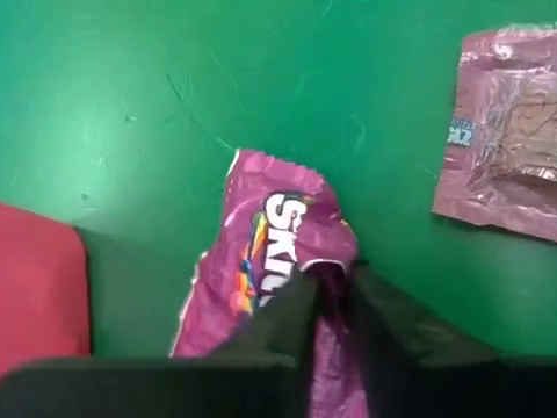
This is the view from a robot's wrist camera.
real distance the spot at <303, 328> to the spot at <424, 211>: 6.1 cm
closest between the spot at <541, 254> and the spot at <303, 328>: The spot at <303, 328>
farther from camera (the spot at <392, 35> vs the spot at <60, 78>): The spot at <60, 78>
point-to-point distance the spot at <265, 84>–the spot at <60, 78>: 10.7 cm
